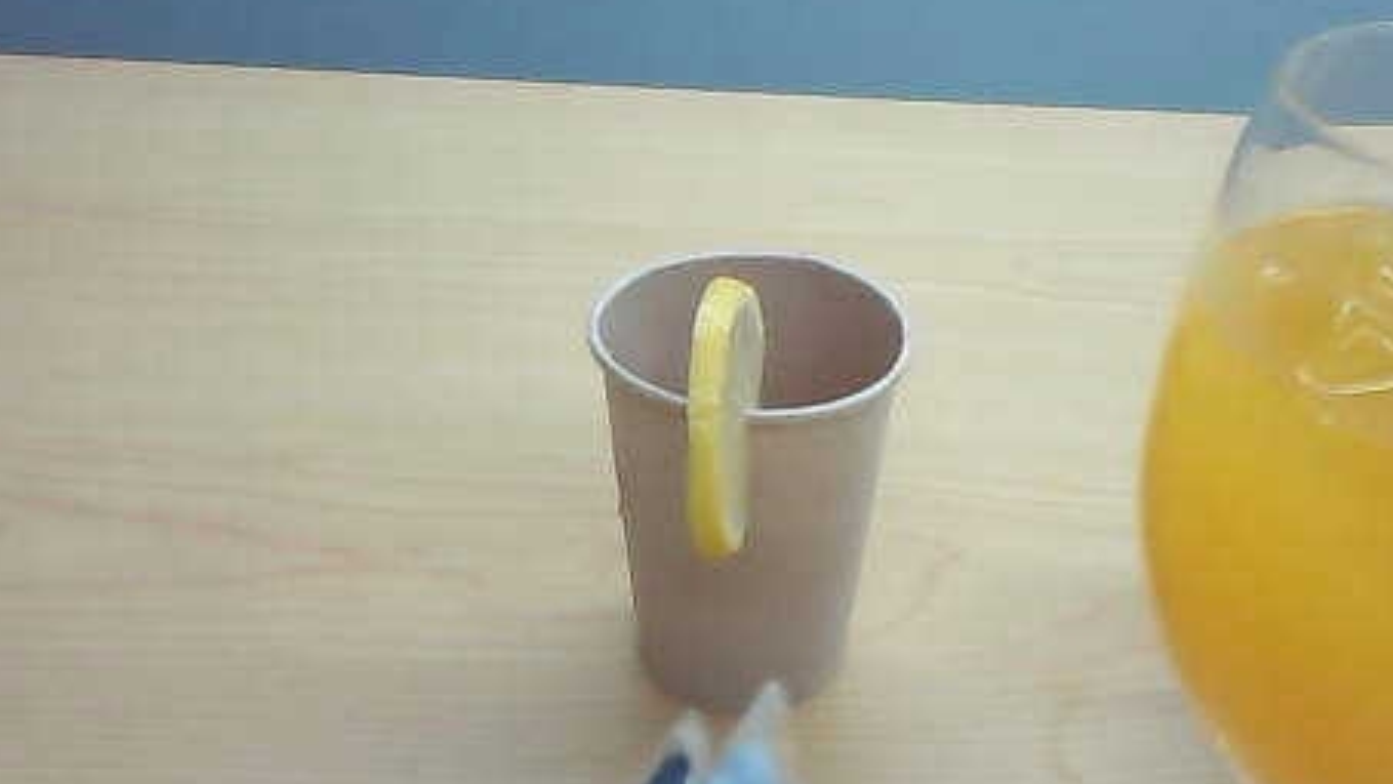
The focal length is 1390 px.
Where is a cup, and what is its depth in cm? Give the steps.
Location: (761, 613)
Edges: (735, 252), (805, 695)
Size in the image = √((805 − 735)² + (695 − 252)²) = 448 px
Real size ≈ 11.0 cm
Distance from the camera = focal length × real size / size in the image = 1390 × 11.0 / 448 = 34.1 cm
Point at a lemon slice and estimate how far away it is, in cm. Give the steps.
Location: (727, 345)
Edges: (709, 554), (734, 279)
Size in the image = √((734 − 709)² + (554 − 279)²) = 276 px
Real size ≈ 5.5 cm
Distance from the camera = focal length × real size / size in the image = 1390 × 5.5 / 276 = 27.7 cm
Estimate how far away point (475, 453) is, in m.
0.428
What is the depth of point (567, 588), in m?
0.375
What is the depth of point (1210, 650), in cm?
16.8
